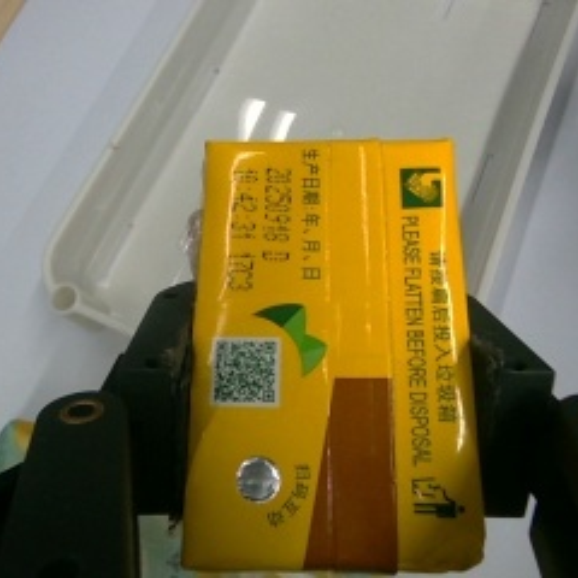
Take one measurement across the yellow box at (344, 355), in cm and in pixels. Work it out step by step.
True size ≈ 4.1 cm
Edges: (196, 355), (468, 355)
Size in the image = 468 - 196 = 272 px
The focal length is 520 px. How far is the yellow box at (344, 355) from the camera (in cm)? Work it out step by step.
Distance = focal length · true size / size in the image = 520 · 4.1 / 272 = 7.8 cm
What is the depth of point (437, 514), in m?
0.071
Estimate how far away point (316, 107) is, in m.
0.316
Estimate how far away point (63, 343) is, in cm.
28.3
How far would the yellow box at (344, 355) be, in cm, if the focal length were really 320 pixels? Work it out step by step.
Distance = focal length · true size / size in the image = 320 · 4.1 / 272 = 4.8 cm
